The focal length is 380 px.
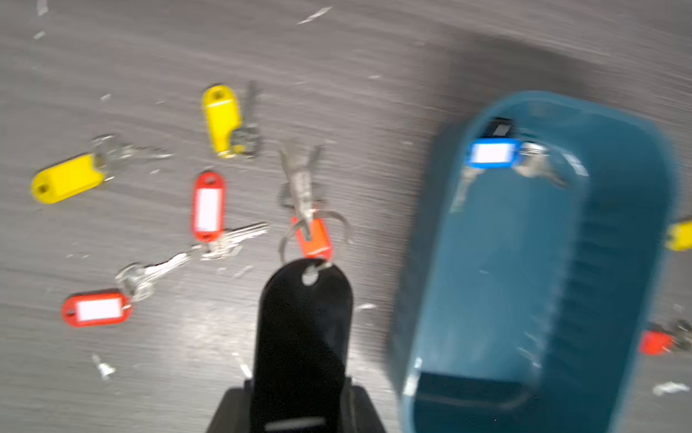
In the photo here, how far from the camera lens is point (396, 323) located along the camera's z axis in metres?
0.314

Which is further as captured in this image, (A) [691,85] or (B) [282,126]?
(A) [691,85]

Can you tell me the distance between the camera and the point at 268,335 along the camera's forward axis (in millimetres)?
84

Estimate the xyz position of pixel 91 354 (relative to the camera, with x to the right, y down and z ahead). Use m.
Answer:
(-0.191, 0.097, 0.259)

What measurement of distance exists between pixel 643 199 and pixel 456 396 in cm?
19.6

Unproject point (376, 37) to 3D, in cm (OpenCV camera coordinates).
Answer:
(2.1, -12.7, 28.6)

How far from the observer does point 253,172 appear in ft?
0.900

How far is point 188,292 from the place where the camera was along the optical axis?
273 millimetres

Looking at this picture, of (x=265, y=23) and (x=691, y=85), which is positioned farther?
(x=691, y=85)

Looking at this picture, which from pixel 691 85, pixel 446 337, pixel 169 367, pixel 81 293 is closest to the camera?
pixel 81 293

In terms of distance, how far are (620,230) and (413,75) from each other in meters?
0.188

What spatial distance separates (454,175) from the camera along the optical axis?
0.249 m

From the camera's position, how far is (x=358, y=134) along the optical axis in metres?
0.293

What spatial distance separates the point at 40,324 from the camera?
9.69 inches

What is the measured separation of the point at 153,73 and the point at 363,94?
0.156 m

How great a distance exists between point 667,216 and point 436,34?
7.65 inches

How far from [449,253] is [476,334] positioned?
72 mm

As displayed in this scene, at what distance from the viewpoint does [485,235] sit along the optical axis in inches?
12.98

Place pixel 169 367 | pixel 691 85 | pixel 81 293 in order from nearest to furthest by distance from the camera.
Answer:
1. pixel 81 293
2. pixel 169 367
3. pixel 691 85

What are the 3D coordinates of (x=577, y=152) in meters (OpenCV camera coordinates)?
(0.179, -0.049, 0.333)

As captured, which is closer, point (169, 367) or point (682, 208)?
point (169, 367)

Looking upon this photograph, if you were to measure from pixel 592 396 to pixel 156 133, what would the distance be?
14.55 inches

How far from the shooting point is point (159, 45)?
243mm
